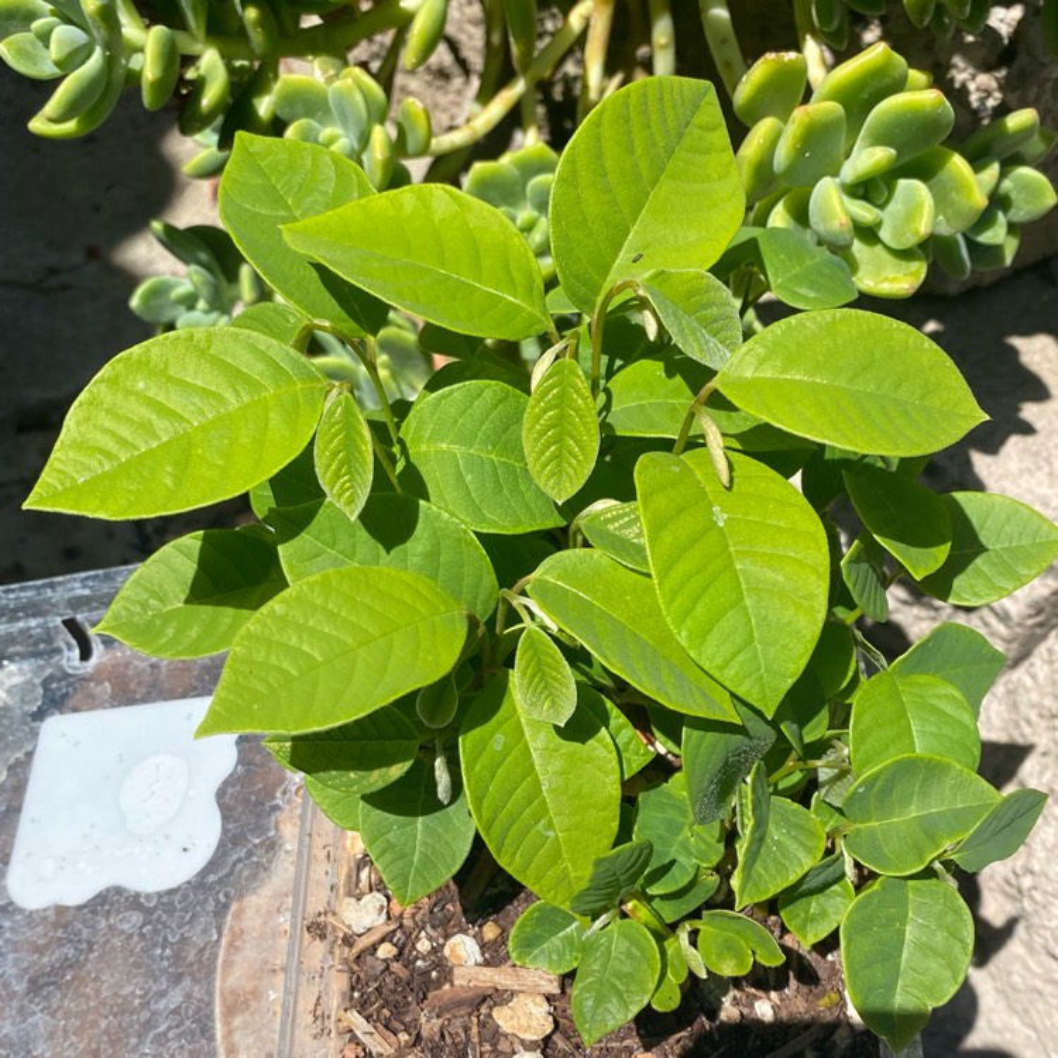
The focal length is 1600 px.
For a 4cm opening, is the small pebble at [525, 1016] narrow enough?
Yep
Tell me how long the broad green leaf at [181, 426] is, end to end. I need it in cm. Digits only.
7.8
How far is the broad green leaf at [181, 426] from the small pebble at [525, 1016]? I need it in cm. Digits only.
23.5
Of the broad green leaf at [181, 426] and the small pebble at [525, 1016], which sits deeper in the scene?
small pebble
